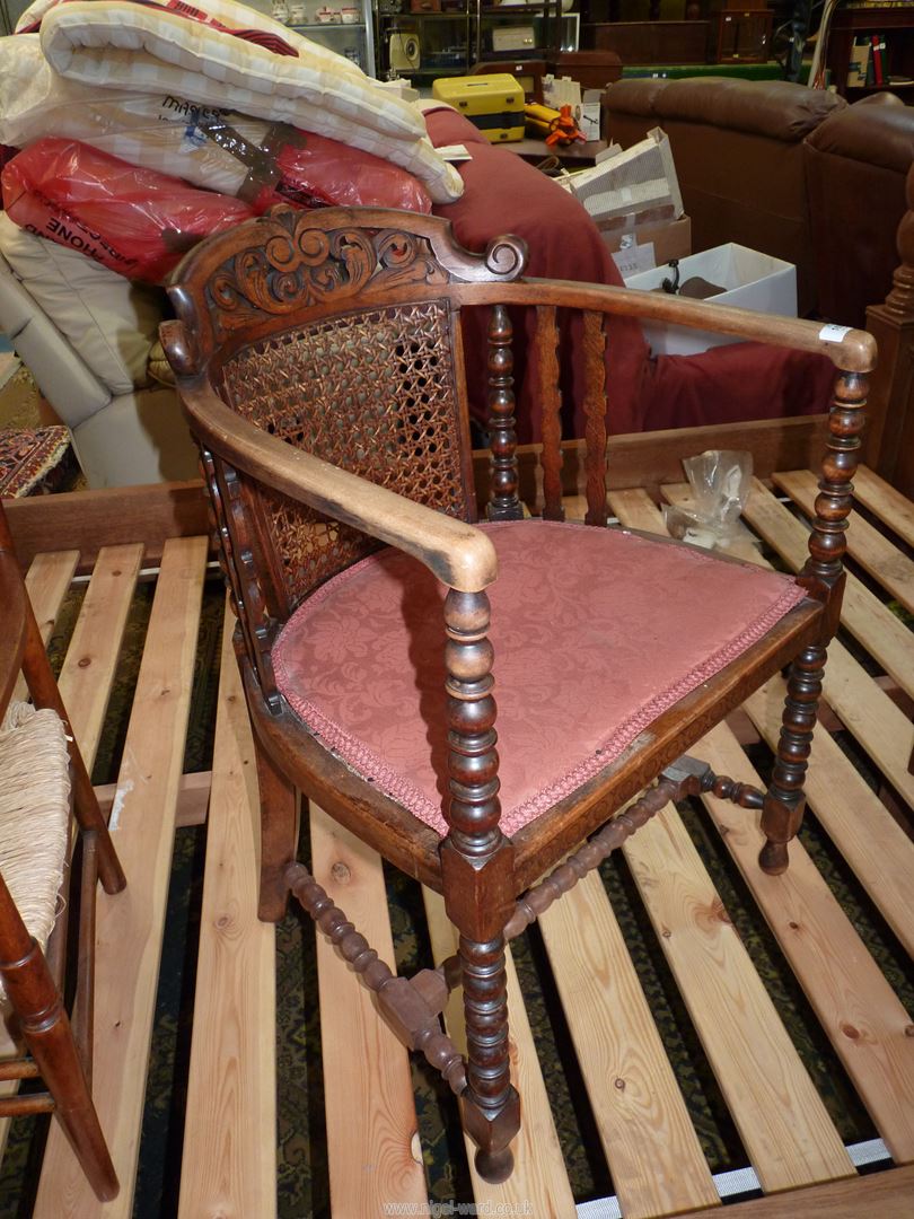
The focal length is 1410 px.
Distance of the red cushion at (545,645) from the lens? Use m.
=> Roughly 1.342 meters.
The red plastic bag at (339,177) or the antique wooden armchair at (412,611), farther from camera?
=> The red plastic bag.
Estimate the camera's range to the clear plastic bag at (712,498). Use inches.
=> Roughly 81.7 inches.
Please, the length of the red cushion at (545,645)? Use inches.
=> Roughly 19.6 inches.
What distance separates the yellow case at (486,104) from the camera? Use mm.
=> Roughly 3836 millimeters.
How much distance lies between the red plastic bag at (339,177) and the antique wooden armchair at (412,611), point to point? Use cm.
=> Roughly 83.8 centimeters.
